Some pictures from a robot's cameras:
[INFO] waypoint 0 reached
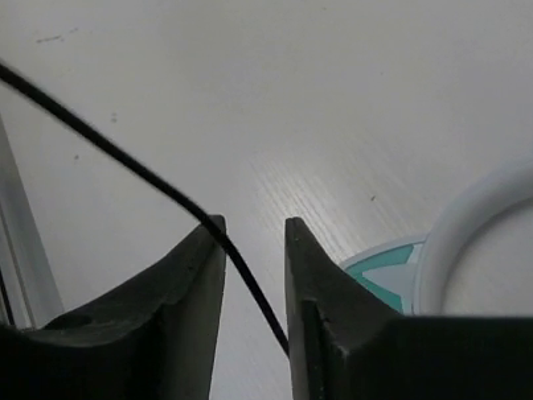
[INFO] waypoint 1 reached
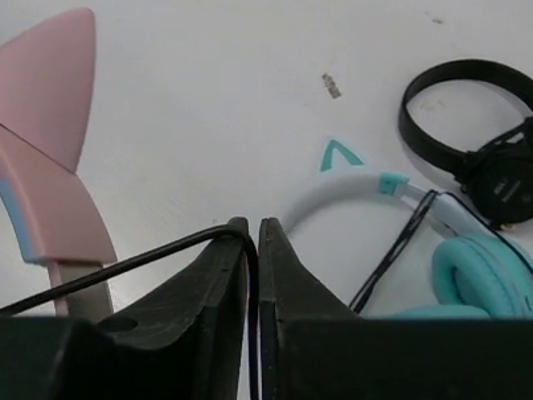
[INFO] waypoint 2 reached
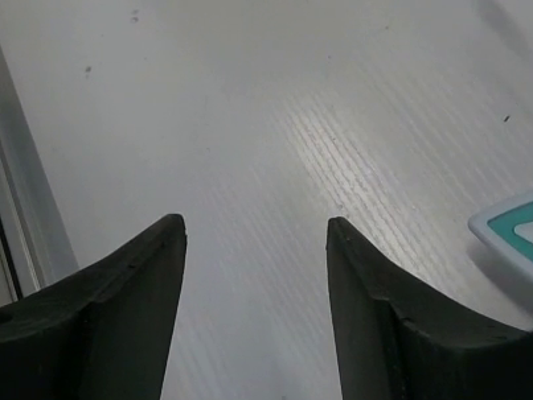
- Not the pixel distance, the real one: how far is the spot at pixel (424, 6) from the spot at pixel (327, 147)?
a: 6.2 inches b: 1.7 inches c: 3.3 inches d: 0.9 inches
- c
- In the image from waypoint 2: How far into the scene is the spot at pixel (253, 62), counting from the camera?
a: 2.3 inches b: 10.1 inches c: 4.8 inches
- b
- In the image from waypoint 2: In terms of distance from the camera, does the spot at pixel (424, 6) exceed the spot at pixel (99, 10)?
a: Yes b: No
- b
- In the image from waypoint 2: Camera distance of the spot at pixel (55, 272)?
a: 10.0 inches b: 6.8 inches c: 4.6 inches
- a
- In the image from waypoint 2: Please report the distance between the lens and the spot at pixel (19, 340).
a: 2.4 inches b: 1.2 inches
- a
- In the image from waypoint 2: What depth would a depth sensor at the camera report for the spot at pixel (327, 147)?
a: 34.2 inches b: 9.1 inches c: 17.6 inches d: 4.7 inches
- b
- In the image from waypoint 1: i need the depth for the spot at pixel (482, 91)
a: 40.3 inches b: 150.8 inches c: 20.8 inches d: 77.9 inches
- c
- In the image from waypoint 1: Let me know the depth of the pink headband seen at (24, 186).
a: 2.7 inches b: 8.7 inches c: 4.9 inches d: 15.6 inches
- c
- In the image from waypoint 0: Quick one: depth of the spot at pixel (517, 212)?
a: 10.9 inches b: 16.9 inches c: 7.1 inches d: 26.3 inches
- a
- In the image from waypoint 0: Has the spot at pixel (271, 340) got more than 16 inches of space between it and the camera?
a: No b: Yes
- a
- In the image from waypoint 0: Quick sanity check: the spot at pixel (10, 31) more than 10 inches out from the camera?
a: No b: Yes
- b
